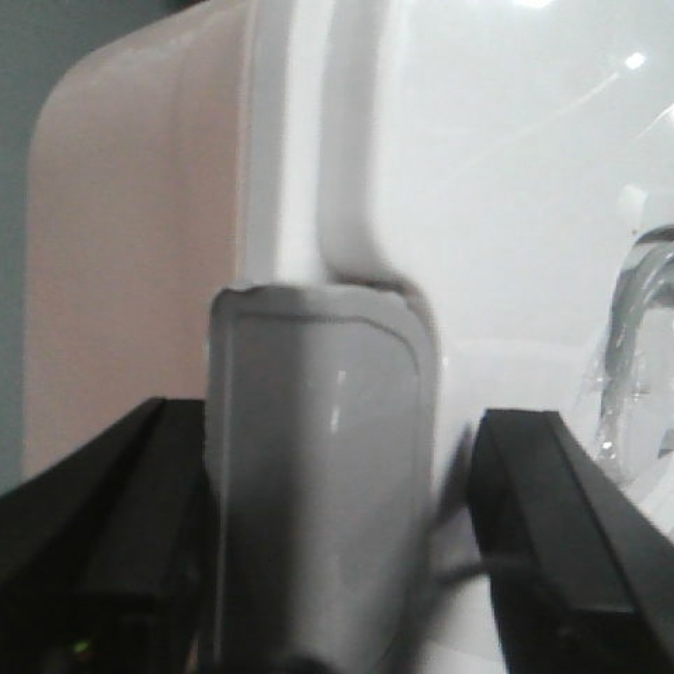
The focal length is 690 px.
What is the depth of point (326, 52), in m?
0.105
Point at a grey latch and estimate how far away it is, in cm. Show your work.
Pixel: (315, 464)
Endpoints: (216, 475), (429, 481)
Size in the image = √((429 − 216)² + (481 − 475)²) = 213 px
Real size ≈ 3.1 cm
Depth = focal length × real size / size in the image = 690 × 3.1 / 213 = 10.0 cm
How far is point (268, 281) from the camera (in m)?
0.112
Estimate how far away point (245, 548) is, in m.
0.093
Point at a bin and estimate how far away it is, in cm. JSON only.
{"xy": [497, 184], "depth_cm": 11.9}
